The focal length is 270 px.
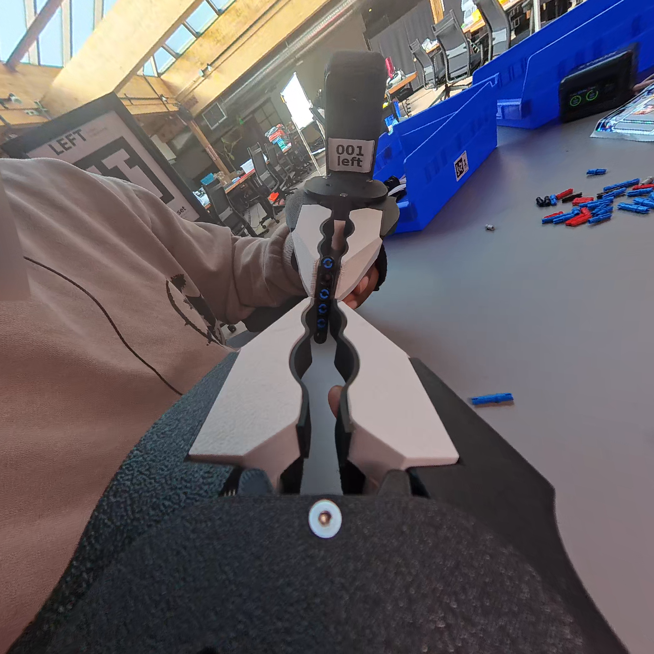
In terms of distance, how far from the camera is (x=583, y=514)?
0.129 meters

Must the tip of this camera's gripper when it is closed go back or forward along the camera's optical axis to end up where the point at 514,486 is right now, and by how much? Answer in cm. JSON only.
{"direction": "back", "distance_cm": 9.4}

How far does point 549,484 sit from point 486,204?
351mm

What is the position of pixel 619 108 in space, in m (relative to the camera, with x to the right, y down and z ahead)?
(0.364, -0.273, 0.342)

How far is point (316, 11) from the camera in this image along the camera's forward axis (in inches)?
193.19

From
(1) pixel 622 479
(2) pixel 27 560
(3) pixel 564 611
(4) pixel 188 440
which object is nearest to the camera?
(3) pixel 564 611

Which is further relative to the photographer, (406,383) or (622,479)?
(622,479)

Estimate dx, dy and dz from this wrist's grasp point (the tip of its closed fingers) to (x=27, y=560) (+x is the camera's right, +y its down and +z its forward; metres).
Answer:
(-0.167, 0.145, 0.000)

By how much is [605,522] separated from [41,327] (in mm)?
358

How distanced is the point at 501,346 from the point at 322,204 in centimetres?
18.2

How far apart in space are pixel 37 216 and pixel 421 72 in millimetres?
6547

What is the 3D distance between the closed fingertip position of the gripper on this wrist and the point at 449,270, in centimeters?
21.5

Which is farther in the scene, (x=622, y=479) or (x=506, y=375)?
(x=506, y=375)

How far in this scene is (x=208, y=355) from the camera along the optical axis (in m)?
0.306

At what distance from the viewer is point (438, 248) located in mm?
354

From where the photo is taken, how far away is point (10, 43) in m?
3.783

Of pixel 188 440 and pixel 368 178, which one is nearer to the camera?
pixel 188 440

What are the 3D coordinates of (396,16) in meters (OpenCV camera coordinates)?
(1.238, -5.485, 4.853)

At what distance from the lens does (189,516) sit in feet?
0.164

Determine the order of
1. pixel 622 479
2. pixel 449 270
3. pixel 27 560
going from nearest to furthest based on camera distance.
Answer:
pixel 622 479 < pixel 27 560 < pixel 449 270

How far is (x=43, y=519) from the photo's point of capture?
0.165 m

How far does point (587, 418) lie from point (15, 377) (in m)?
0.356

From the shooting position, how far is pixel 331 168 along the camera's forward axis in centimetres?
25.4

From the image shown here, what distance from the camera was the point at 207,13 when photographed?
15.959 feet

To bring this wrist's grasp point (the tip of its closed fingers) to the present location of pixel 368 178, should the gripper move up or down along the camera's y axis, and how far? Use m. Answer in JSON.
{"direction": "up", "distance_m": 0.123}

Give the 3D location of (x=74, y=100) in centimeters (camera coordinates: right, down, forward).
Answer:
(-386.7, -346.5, 420.7)

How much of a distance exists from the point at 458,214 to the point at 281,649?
452 millimetres
